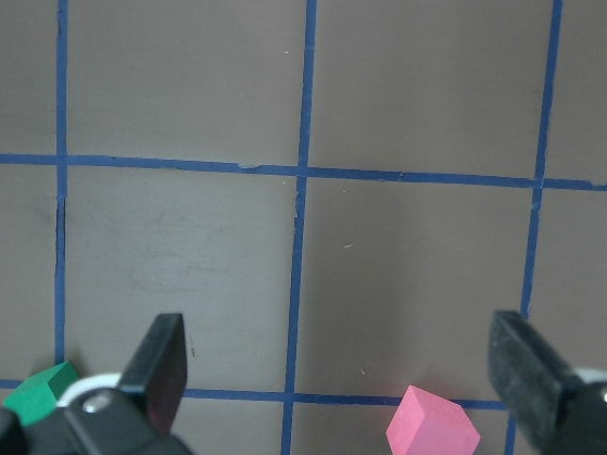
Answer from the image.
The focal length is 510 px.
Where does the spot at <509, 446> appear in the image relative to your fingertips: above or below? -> Below
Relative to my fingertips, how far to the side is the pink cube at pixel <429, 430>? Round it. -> Right by 10 centimeters
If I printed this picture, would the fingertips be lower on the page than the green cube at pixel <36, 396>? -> No
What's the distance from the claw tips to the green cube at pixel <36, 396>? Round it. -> About 43 centimeters
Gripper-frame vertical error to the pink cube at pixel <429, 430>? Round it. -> Down by 24 centimeters
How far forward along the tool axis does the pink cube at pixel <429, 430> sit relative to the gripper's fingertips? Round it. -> About 27 centimeters
